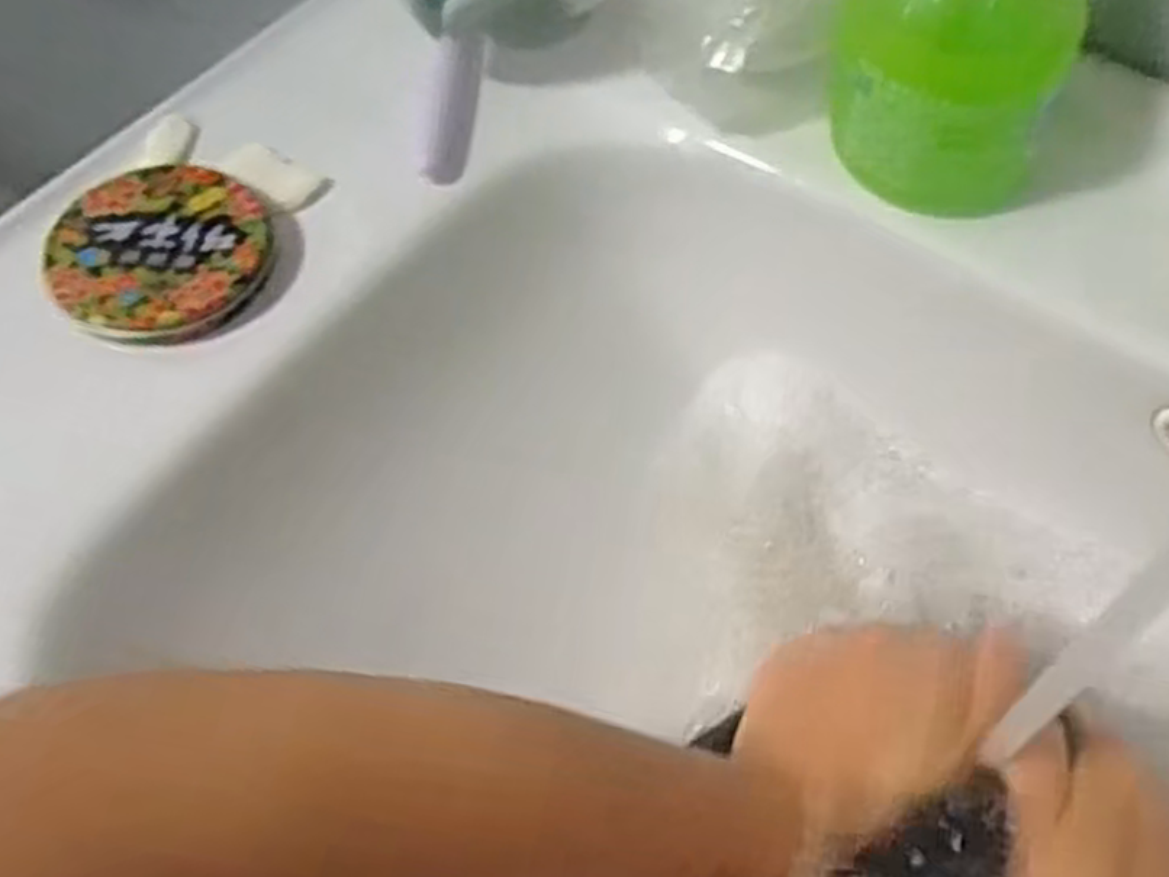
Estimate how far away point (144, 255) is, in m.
0.384
